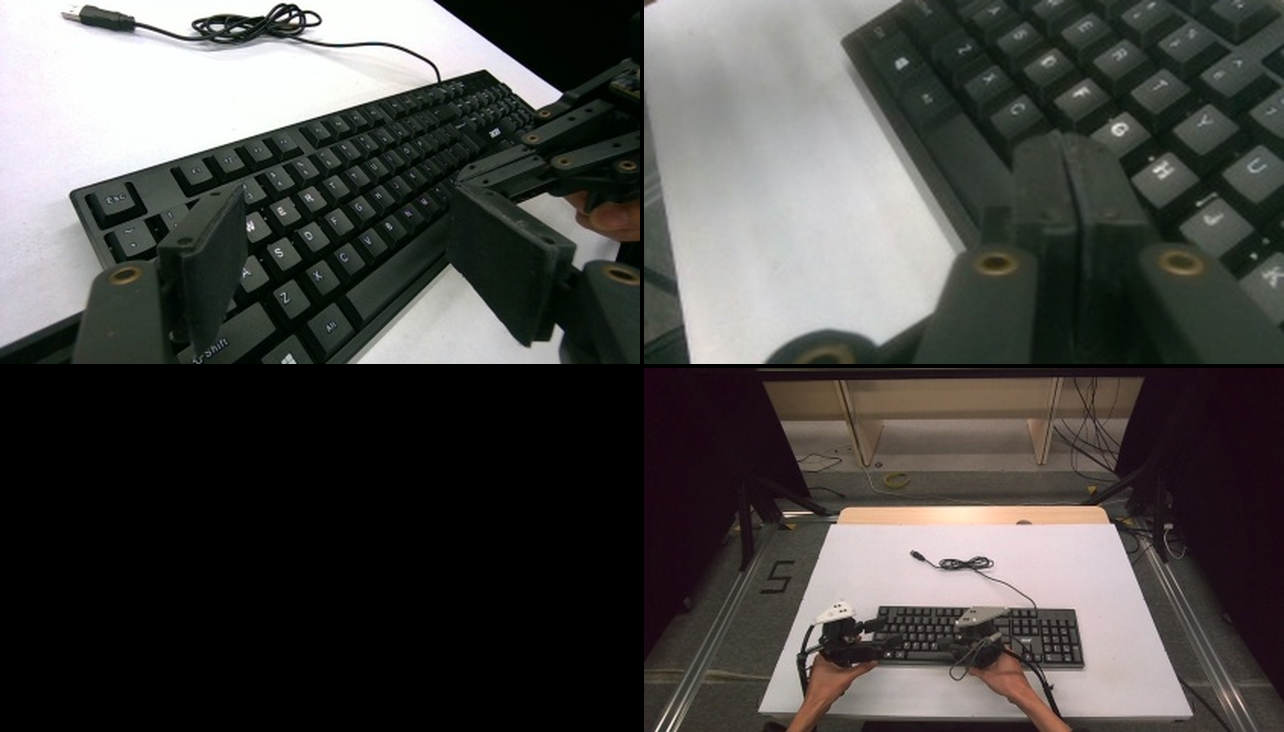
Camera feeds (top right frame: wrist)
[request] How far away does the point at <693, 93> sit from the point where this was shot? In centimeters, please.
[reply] 26.1
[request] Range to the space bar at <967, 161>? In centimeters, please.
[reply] 16.7
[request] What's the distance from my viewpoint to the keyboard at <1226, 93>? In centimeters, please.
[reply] 14.4
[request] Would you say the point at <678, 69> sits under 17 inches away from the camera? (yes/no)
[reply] yes
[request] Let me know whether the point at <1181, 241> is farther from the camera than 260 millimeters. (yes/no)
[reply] no
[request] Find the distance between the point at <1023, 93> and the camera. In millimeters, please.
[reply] 179
